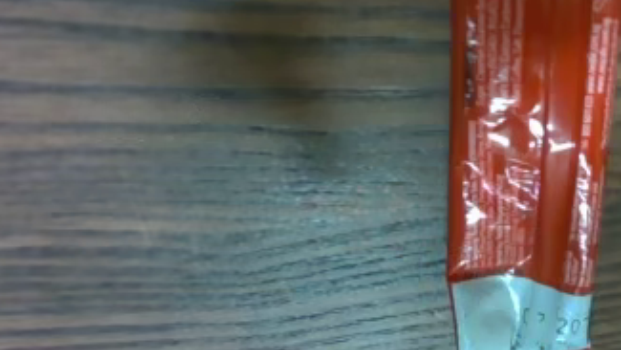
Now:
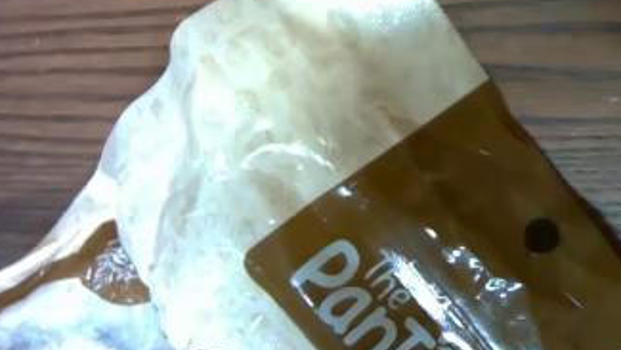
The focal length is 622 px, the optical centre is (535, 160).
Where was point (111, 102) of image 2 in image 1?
out of view
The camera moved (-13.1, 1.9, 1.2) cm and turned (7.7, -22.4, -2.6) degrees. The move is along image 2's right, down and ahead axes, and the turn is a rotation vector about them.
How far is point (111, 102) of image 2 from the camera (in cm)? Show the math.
In image 1: out of view, so can't triangulate
Estimated depth ≈ 15.1 cm
